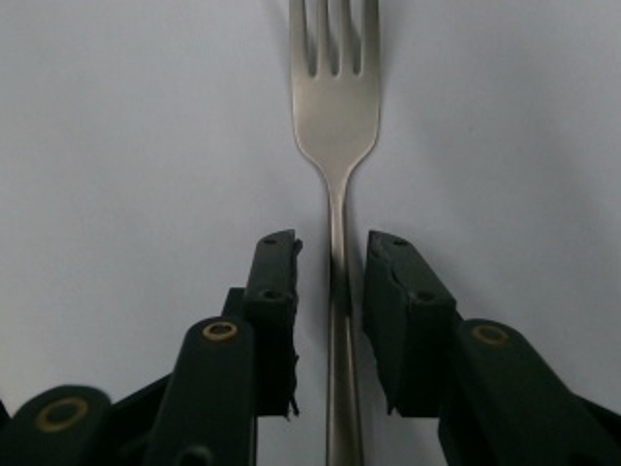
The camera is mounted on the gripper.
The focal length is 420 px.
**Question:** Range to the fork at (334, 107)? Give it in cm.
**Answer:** 11.6 centimetres

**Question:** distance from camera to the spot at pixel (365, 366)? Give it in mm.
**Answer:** 99 millimetres

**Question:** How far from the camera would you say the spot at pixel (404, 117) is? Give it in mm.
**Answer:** 116 millimetres

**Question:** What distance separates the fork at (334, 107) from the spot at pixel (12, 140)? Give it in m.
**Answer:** 0.096 metres

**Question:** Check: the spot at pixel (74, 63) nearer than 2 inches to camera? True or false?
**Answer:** false

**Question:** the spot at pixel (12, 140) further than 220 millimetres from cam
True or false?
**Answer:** false

